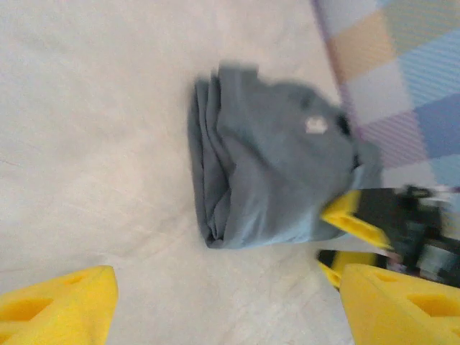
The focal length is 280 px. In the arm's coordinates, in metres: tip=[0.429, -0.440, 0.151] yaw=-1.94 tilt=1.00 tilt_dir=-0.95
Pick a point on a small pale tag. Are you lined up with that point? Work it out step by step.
Small pale tag: pixel (314, 124)
Going straight down, the gripper lands at: (102, 274)
Offset right in the image: about 0.171 m
Offset up in the image: about 0.142 m
Image right, in the arm's axes = (cos(yaw), sin(yaw)) = (cos(-1.94), sin(-1.94)) = (-0.361, -0.933)
Image up, in the arm's axes = (-sin(yaw), cos(yaw)) = (0.933, -0.361)
Move = offset right * image right + offset up * image up = 0.171 * (-0.361, -0.933) + 0.142 * (0.933, -0.361) = (0.071, -0.211) m
New position = tip + move = (0.429, -0.440) + (0.071, -0.211) = (0.500, -0.651) m
Distance to move = sqrt(0.071^2 + (-0.211)^2) = 0.223 m
Lined up (within 0.02 m)? 0.223 >= 0.02, so no
